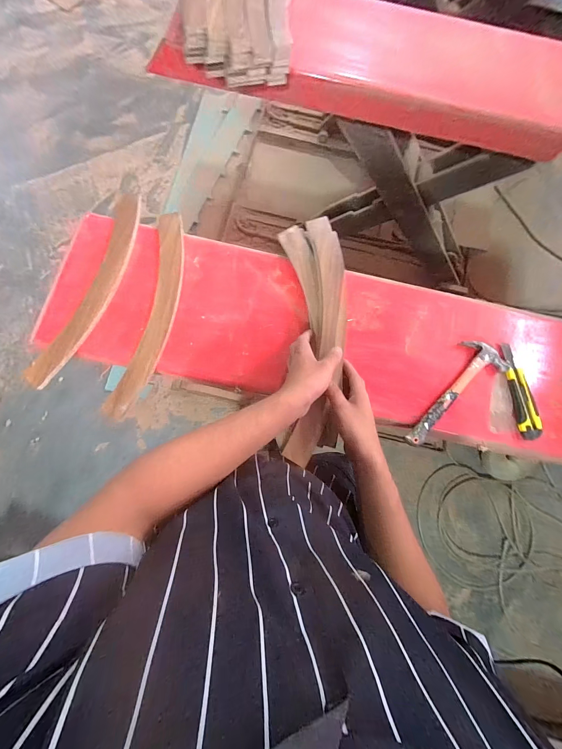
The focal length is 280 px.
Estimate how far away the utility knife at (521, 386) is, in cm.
57.1
